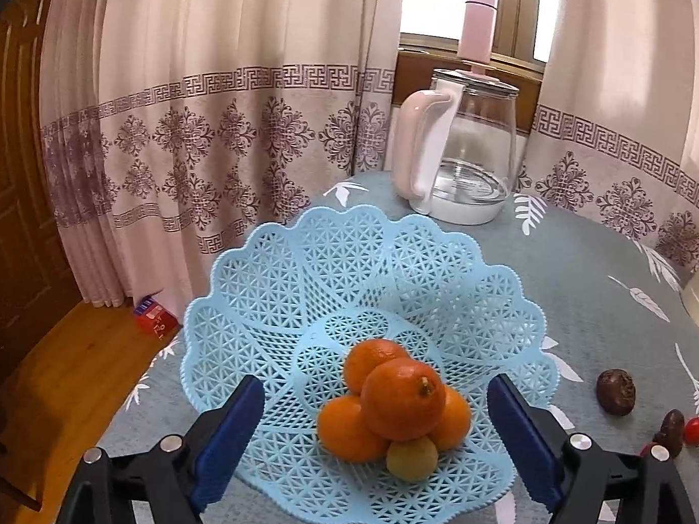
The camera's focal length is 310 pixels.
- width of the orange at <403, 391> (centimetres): 3.8
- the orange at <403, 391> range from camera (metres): 0.128
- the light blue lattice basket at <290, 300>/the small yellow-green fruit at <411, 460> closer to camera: small yellow-green fruit
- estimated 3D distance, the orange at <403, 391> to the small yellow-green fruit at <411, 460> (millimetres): 37
